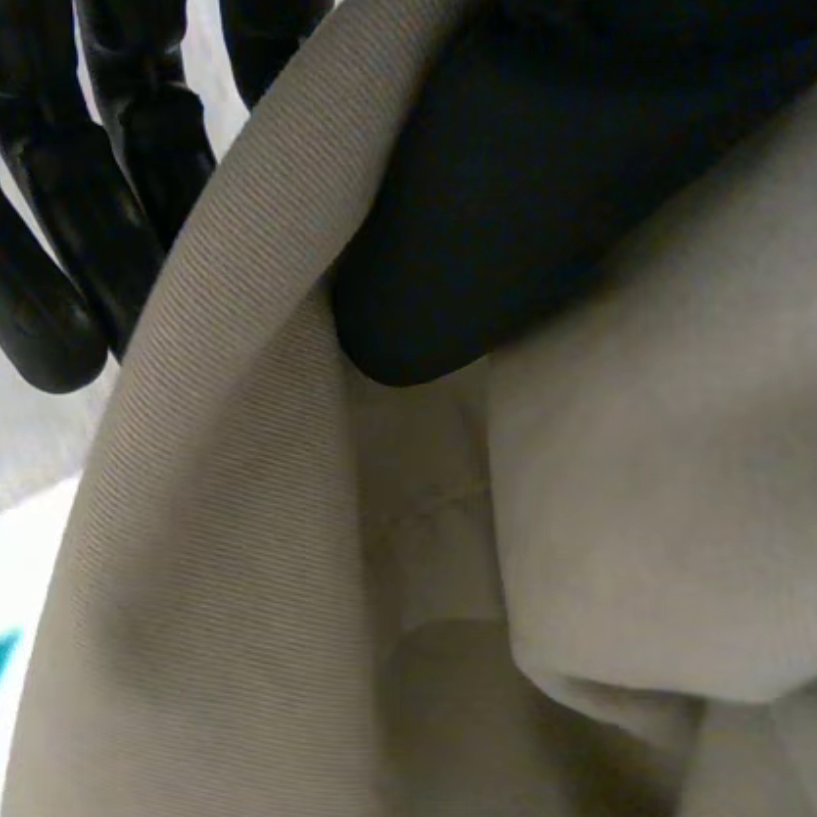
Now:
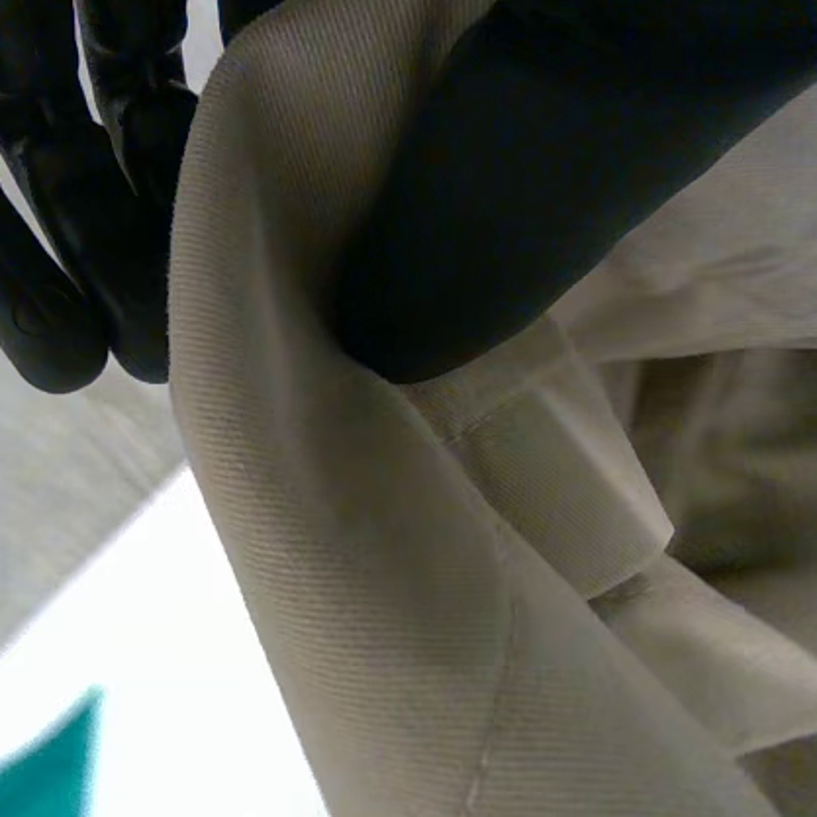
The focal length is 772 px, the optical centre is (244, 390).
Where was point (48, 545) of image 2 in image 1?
[21, 457]
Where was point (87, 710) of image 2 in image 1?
[0, 648]
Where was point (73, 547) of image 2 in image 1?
[47, 467]
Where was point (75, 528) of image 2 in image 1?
[55, 447]
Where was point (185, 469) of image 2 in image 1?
hidden
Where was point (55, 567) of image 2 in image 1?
[22, 482]
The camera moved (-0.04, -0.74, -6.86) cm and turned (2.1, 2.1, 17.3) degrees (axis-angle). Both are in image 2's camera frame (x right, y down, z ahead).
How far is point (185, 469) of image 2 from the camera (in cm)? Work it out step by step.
Same point in image 1: hidden, so can't triangulate
Depth ~ 72.4 cm
